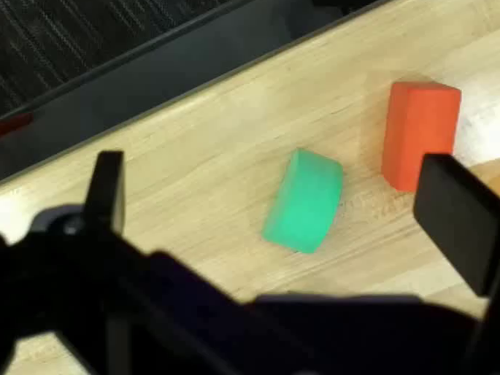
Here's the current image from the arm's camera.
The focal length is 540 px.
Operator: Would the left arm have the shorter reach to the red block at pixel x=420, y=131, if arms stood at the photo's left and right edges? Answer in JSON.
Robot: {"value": "no"}
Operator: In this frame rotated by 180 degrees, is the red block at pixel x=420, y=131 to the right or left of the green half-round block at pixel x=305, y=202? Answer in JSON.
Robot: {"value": "left"}
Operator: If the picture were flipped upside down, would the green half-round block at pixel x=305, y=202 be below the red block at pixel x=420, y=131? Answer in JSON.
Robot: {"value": "no"}
